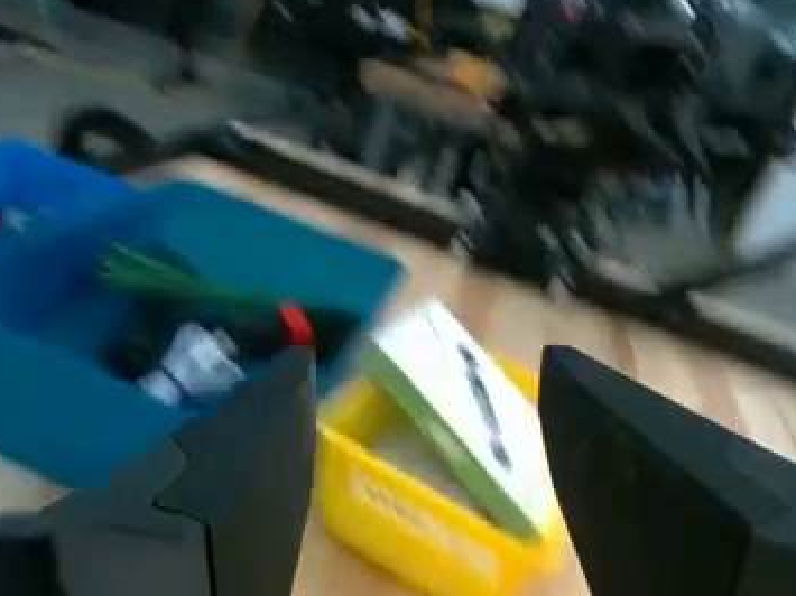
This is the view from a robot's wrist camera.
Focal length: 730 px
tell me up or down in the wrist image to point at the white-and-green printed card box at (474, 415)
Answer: down
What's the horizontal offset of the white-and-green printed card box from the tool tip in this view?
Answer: 4.3 cm right
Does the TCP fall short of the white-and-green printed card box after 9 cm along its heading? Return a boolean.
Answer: true
